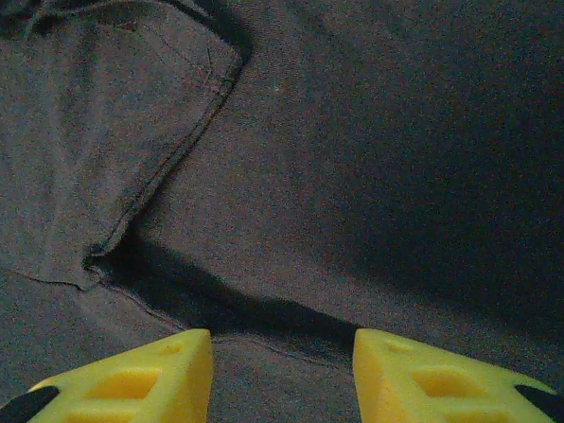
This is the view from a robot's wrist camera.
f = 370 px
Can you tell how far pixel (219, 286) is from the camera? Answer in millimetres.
around 155 millimetres
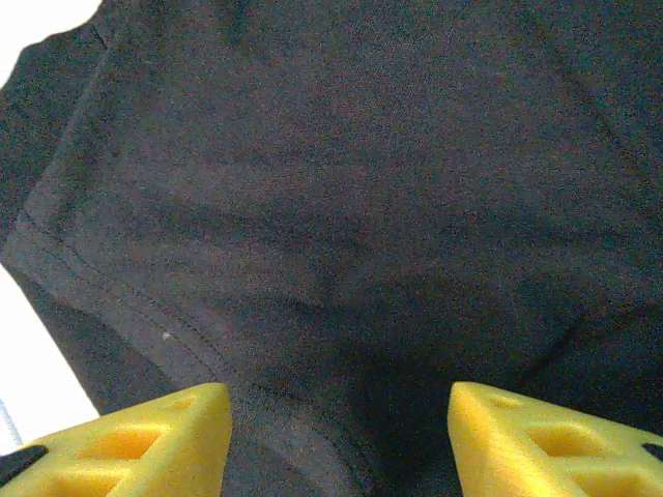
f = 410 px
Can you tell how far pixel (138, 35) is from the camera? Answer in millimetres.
around 175 millimetres
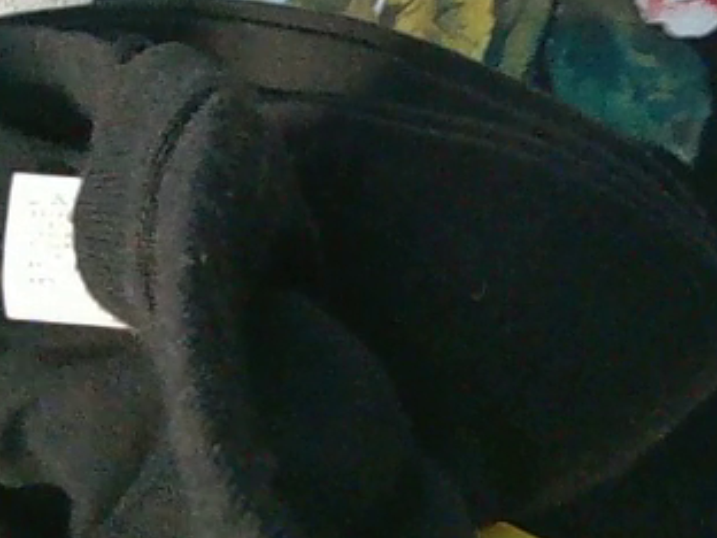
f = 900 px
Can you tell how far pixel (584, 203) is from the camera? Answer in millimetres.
around 108 millimetres
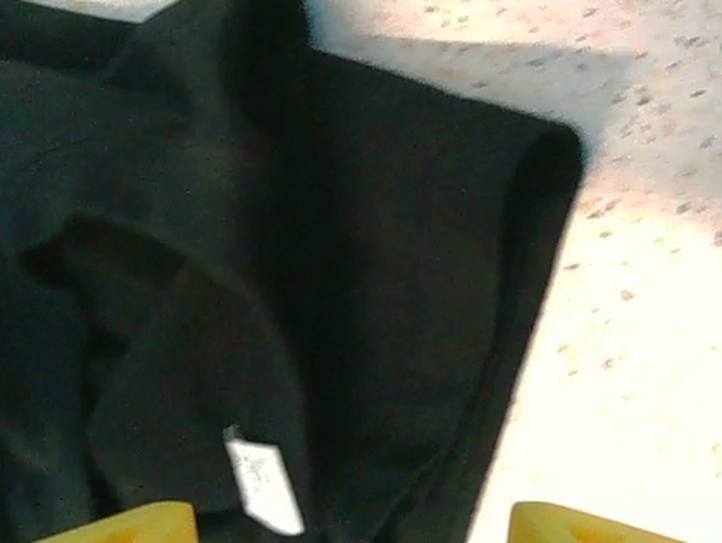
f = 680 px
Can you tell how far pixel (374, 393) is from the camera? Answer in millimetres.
around 178 millimetres
